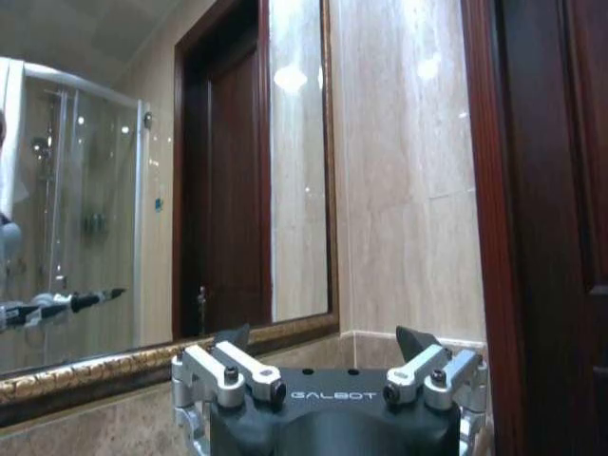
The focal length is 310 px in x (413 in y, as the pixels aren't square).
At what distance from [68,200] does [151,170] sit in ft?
1.644

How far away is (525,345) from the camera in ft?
2.408

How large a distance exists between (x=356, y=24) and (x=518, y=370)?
0.903 meters

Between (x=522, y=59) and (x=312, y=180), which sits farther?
(x=312, y=180)

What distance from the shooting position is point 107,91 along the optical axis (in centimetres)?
191.2

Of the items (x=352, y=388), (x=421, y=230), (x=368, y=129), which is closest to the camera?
(x=352, y=388)

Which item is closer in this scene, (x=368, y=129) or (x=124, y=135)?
(x=368, y=129)

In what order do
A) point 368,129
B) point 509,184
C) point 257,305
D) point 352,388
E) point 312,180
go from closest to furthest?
1. point 352,388
2. point 509,184
3. point 368,129
4. point 312,180
5. point 257,305

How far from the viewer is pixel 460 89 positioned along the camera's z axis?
0.824 metres

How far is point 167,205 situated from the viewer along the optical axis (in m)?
1.788

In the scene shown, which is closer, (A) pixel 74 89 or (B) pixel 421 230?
(B) pixel 421 230

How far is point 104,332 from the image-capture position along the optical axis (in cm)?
206.8

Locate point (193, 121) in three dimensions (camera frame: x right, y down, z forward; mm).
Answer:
(-638, -472, 1742)

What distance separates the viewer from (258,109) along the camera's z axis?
56.56 inches

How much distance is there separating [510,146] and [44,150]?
2.259 metres

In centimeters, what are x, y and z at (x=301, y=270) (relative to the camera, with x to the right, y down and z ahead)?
(-1.8, 10.4, 114.1)

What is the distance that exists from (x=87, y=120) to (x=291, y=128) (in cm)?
145.7

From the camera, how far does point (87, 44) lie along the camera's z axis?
2.011 meters

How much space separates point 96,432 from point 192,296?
1267 millimetres

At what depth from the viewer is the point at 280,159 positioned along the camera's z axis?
4.110 feet

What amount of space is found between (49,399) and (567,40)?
3.784 feet

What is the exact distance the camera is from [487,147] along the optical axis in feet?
2.432

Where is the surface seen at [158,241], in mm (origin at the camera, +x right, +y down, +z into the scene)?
(-882, 41, 1837)
